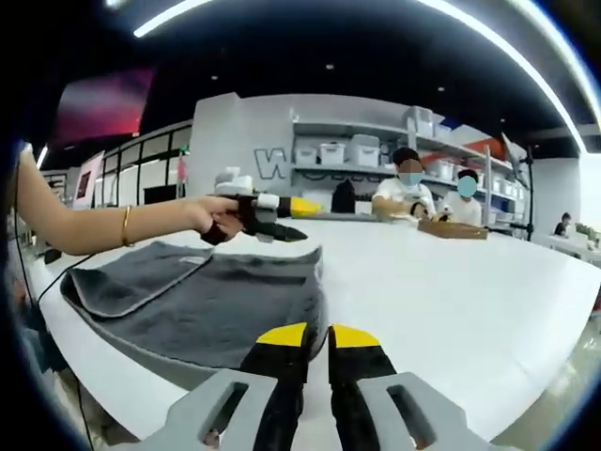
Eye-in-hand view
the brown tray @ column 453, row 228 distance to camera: 72.1cm
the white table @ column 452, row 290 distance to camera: 25.8cm
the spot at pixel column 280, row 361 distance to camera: 7.0cm
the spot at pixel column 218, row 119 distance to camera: 240.4cm
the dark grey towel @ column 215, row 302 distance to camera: 21.8cm
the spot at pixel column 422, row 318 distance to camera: 19.6cm
